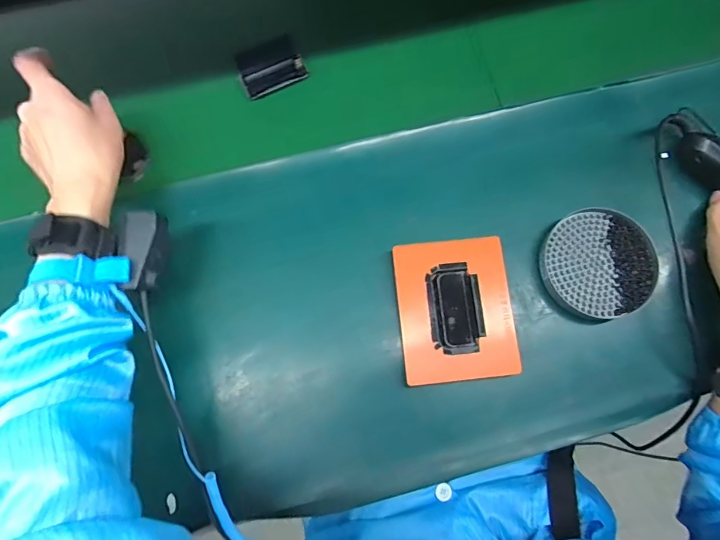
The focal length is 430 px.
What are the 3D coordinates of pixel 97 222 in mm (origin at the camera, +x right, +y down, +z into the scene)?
(-221, -40, 382)

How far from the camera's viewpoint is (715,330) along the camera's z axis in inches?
14.56

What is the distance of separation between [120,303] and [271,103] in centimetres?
50.6

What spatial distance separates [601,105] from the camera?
0.444 m

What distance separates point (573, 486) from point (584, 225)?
0.305m

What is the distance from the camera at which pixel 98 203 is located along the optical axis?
1.265ft

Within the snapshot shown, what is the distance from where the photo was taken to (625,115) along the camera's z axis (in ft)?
1.414

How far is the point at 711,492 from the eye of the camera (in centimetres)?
37.4

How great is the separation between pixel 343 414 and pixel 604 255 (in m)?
0.306

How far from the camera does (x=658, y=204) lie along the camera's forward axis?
0.398m

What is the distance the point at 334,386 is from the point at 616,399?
0.891ft

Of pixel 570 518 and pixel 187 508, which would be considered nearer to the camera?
pixel 187 508

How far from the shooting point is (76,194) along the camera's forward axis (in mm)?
379

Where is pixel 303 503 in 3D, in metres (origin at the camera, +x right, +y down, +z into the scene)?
(-0.049, 0.210, 0.389)

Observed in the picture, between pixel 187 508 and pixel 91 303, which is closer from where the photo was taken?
pixel 91 303

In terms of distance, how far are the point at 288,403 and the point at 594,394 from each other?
0.294m

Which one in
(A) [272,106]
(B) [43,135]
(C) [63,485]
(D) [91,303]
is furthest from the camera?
(A) [272,106]

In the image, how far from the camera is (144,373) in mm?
420

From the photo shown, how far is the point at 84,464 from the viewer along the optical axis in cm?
28.7

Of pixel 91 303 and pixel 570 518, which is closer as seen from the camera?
pixel 91 303

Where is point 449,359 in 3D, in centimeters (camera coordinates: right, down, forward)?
(8.6, 8.5, 39.8)

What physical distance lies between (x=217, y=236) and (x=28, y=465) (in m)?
0.245

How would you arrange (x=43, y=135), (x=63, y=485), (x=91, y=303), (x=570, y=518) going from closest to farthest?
(x=63, y=485)
(x=91, y=303)
(x=43, y=135)
(x=570, y=518)
